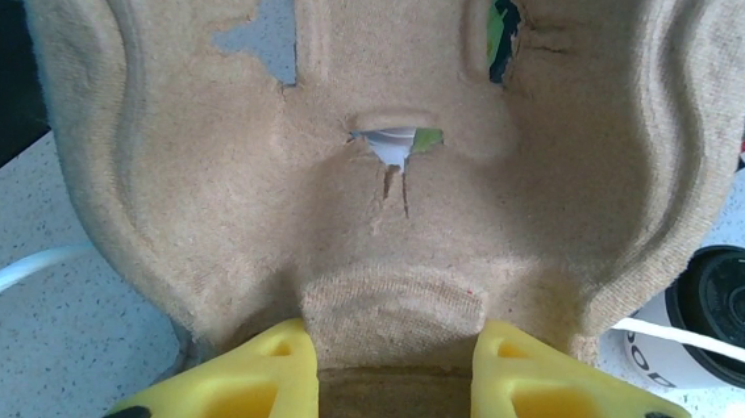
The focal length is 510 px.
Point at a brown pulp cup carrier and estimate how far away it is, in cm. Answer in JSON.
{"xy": [388, 76], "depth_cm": 10.6}
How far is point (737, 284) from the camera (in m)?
0.314
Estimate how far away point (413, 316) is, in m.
0.082
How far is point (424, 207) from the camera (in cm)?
9.5
